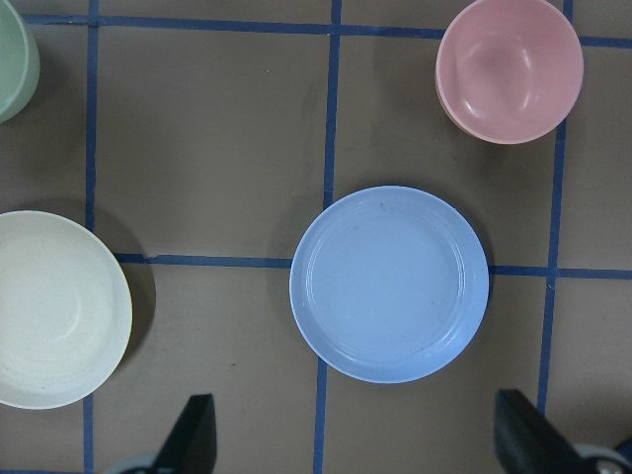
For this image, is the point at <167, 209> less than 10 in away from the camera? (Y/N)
N
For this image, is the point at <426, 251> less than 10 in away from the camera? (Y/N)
N
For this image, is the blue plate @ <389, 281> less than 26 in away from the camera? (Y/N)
Y
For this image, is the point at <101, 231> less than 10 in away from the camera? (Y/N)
N
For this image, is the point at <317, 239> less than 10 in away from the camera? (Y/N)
N
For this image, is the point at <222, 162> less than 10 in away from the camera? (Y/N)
N
